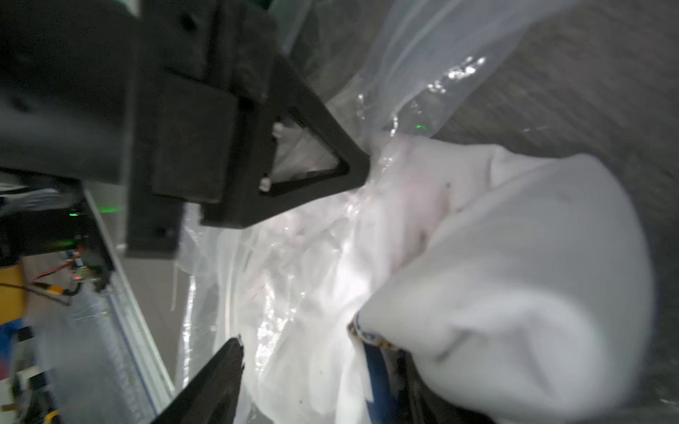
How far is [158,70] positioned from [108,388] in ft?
1.748

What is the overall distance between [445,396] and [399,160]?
0.101 meters

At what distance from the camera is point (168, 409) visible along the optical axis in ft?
0.199

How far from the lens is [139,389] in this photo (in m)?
0.320

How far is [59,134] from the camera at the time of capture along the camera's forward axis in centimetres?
6.4

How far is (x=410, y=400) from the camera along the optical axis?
0.082 metres

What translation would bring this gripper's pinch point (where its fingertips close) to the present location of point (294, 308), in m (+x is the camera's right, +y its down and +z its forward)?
(-0.027, 0.011, 0.068)

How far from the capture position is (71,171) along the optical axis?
0.238ft

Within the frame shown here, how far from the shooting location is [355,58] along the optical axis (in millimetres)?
146

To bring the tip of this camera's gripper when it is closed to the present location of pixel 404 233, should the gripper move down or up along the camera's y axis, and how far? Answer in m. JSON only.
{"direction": "up", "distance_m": 0.040}

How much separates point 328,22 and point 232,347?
177 millimetres

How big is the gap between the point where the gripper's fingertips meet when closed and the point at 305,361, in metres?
0.068

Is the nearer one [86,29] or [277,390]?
[86,29]

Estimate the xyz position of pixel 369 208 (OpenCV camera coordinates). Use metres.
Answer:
(0.022, -0.002, 0.138)

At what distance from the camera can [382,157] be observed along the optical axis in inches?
5.44

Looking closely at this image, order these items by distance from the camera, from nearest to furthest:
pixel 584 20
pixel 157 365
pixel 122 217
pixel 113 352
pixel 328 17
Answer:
1. pixel 122 217
2. pixel 584 20
3. pixel 328 17
4. pixel 157 365
5. pixel 113 352

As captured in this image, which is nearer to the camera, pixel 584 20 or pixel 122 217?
pixel 122 217

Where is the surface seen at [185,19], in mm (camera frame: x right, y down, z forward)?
(-34, -42, 55)

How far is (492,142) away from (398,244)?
0.213 ft

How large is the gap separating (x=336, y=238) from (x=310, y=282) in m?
0.033

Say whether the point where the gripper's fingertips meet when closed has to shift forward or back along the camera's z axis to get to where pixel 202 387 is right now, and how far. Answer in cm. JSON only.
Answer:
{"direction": "back", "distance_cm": 2.9}

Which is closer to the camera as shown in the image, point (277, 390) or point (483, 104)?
point (483, 104)

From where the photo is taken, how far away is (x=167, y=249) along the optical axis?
0.065 meters

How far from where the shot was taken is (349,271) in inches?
5.55

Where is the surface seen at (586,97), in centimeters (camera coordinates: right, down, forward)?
(10.5, -4.4, 9.8)

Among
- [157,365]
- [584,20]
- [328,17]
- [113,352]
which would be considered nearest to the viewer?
[584,20]

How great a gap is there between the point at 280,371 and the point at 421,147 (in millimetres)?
159
